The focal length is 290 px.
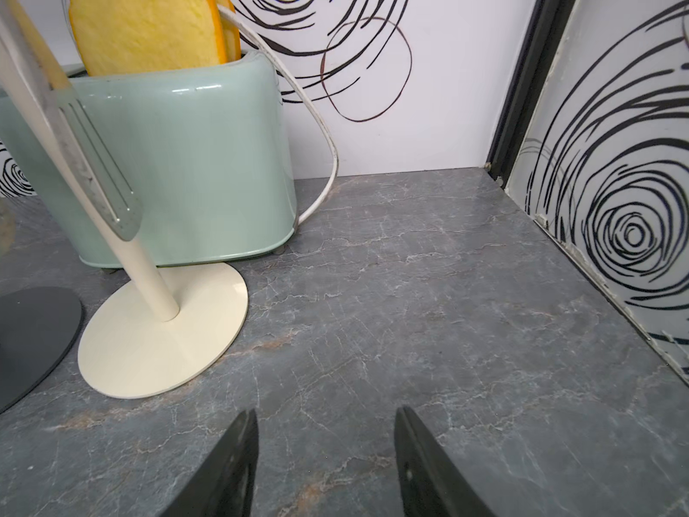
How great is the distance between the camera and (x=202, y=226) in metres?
0.256

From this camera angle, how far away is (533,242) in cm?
32.3

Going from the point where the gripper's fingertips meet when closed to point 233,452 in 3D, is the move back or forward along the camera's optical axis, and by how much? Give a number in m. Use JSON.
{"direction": "back", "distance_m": 0.024}

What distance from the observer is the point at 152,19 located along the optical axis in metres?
0.202

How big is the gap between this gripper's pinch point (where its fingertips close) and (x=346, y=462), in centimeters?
10.3

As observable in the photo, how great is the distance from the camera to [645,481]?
0.562 ft

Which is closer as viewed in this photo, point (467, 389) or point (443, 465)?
point (443, 465)

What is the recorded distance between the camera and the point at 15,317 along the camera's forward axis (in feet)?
0.810

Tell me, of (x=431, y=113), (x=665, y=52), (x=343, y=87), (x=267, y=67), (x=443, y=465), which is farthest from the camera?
(x=431, y=113)

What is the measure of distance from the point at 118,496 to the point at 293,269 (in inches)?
7.70

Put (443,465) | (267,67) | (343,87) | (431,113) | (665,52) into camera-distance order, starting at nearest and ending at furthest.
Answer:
(443,465) < (267,67) < (665,52) < (343,87) < (431,113)

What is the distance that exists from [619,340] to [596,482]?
4.44 inches

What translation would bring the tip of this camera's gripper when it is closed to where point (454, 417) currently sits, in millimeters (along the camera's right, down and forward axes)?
(77, 46, 99)

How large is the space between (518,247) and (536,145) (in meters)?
0.194

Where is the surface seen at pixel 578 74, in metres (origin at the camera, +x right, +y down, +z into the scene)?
(0.268, -0.198, 0.351)

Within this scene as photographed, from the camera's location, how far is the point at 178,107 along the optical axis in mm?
202

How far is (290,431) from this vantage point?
0.613 feet

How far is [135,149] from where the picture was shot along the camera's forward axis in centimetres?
21.1

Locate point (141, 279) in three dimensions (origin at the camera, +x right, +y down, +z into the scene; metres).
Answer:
(-0.157, 0.015, 0.212)

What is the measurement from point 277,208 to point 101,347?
182 millimetres

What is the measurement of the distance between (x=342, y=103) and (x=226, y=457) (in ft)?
1.418

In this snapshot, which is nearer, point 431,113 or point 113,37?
point 113,37

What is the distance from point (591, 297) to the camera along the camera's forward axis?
0.267 metres

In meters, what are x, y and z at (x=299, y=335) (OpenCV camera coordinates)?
(-0.039, 0.060, 0.238)

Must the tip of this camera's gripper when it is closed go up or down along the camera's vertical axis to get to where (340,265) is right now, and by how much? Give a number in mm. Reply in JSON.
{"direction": "up", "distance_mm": 44}

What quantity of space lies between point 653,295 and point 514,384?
0.186 metres
